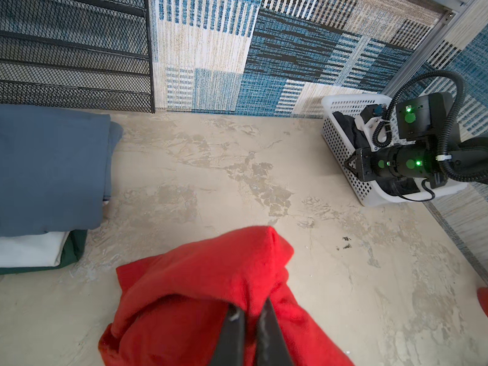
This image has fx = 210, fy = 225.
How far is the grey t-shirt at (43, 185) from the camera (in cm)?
32.8
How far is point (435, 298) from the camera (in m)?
0.46
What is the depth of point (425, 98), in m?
0.33
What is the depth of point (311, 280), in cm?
39.6
